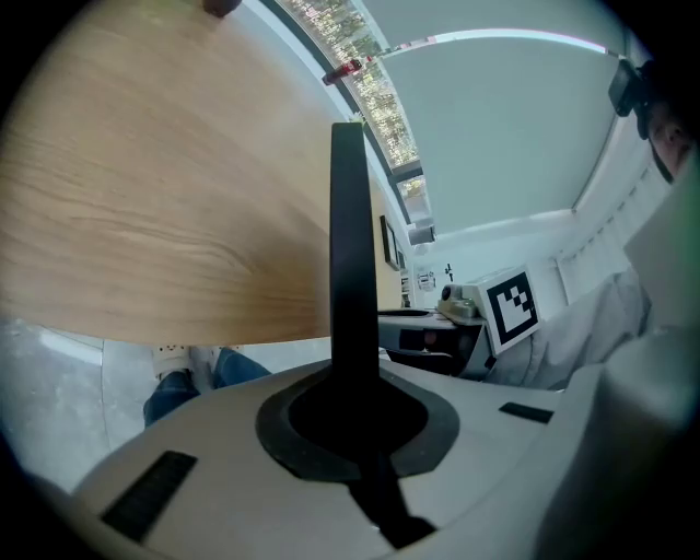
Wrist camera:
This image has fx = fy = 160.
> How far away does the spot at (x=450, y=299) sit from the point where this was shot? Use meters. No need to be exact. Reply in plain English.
The camera is 0.2 metres from the spot at (x=450, y=299).
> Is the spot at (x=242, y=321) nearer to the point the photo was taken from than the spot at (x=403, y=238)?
yes
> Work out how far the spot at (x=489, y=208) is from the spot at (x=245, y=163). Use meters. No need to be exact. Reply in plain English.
2.2 metres or so.
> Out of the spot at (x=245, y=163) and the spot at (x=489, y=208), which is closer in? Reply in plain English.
The spot at (x=245, y=163), I think.
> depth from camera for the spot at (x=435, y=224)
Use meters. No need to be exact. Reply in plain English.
Its depth is about 1.8 metres.
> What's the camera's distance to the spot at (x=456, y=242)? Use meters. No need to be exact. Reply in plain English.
1.9 metres, roughly.
